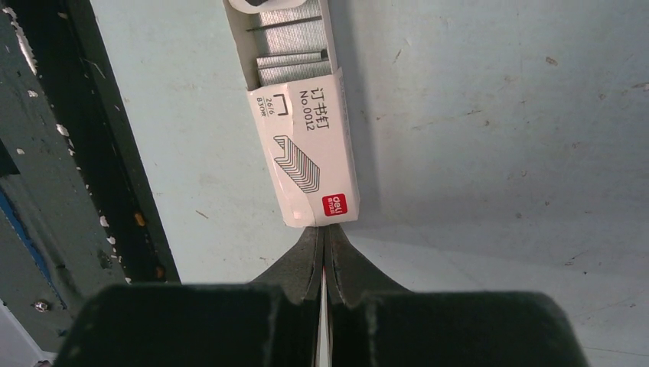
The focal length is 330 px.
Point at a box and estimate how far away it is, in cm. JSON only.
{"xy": [298, 107], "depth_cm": 10.6}
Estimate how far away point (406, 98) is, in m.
0.12
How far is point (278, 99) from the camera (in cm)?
10.6
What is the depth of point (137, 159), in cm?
17.6
